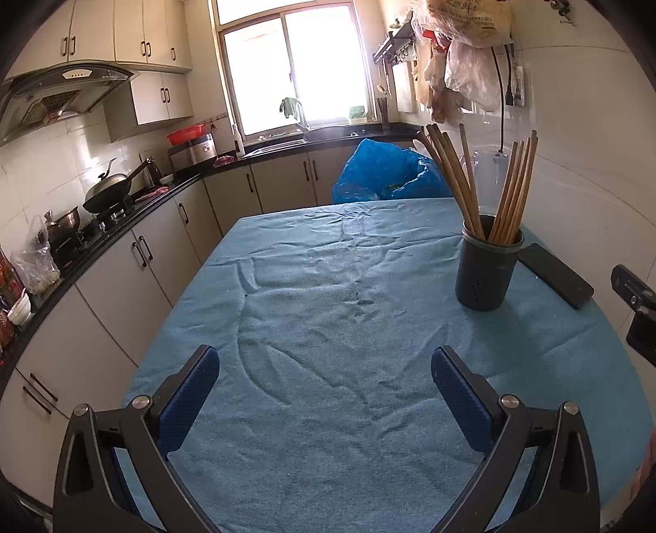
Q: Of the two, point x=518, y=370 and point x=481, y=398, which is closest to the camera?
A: point x=481, y=398
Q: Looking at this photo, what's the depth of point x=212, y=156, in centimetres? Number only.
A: 144.6
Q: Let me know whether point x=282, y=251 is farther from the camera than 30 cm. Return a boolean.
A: true
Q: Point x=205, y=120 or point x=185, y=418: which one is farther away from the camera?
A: point x=205, y=120
